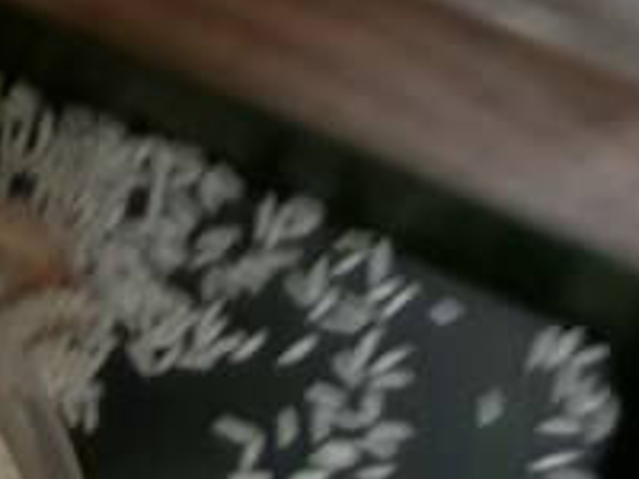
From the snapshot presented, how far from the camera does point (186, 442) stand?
0.179 metres

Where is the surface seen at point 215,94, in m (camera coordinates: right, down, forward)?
(-0.018, -0.025, 0.179)

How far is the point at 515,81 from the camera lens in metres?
0.184

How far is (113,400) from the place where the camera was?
17.8 centimetres

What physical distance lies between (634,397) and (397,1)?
77mm

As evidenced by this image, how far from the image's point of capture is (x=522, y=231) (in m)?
0.184

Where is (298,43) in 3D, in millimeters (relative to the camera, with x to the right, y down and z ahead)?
(-4, -33, 181)

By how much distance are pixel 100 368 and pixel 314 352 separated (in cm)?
3.7

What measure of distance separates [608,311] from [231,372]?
63mm

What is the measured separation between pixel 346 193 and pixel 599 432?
0.190 ft

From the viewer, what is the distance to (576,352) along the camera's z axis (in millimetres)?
184

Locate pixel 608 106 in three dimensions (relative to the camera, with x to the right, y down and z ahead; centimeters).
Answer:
(4.6, -2.2, 18.6)

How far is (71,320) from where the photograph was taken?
0.576 feet

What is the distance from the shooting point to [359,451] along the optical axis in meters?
0.181

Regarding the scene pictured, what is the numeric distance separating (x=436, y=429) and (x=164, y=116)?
70mm

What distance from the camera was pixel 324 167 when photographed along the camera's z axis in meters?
0.180

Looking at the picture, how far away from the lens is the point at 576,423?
0.604 feet

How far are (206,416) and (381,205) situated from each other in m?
0.047
